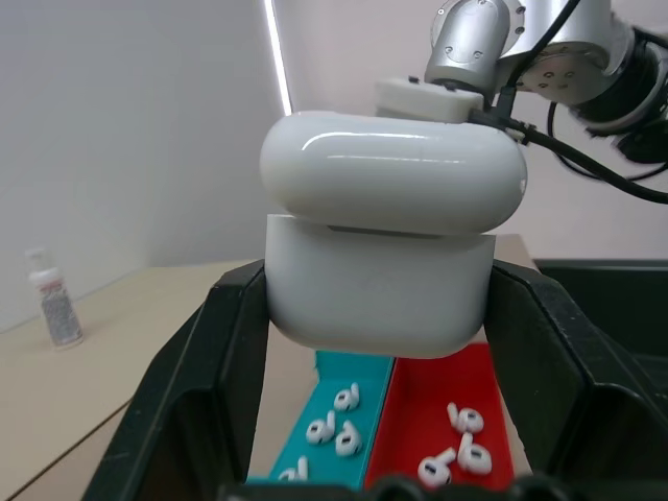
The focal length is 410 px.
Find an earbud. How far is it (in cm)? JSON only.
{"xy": [318, 432], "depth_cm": 27.0}
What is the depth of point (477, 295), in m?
0.088
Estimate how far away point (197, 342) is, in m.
0.066
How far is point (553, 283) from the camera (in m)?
0.078
